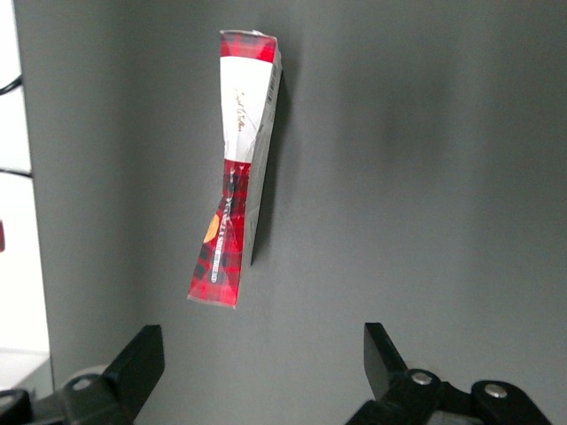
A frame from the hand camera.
> How far does the red cookie box seen at (239, 168) lie from the point of view of this shot?
The red cookie box seen at (239, 168) is at a depth of 25.5 centimetres.
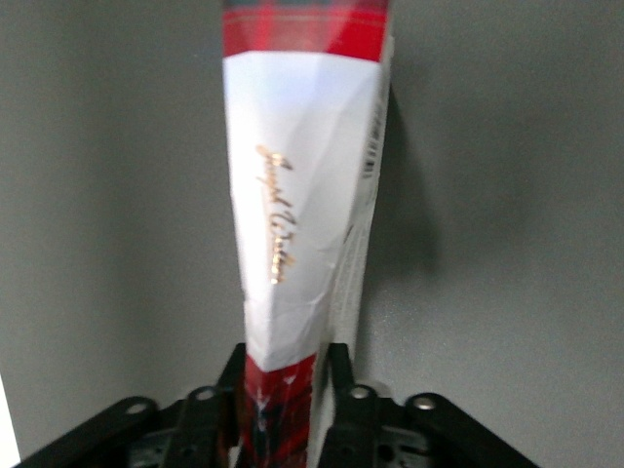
> How far does the point at (192, 436) lie from the point of view of this shot?
The point at (192, 436) is at a depth of 9.0 centimetres.
